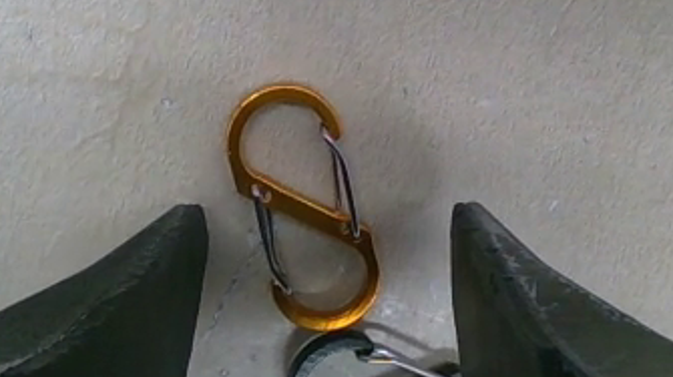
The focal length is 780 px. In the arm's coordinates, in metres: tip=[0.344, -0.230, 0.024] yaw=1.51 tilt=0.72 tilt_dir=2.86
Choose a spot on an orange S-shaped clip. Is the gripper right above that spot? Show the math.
Orange S-shaped clip: pixel (272, 197)
Where the gripper would land: (321, 213)
Gap right in the picture ~ -0.009 m
Gap up in the picture ~ 0.003 m
Picture right, in the arm's axes = (cos(yaw), sin(yaw)) = (cos(1.51), sin(1.51)) = (0.061, 0.998)
Picture up, in the arm's axes = (-sin(yaw), cos(yaw)) = (-0.998, 0.061)
Move = gap right * picture right + gap up * picture up = -0.009 * (0.061, 0.998) + 0.003 * (-0.998, 0.061) = (-0.004, -0.009) m
Target = tip + move = (0.344, -0.230) + (-0.004, -0.009) = (0.340, -0.239) m
Length of the move = sqrt((-0.004)**2 + (-0.009)**2) = 0.010 m
Lined up (within 0.02 m)? 0.010 < 0.02, so yes
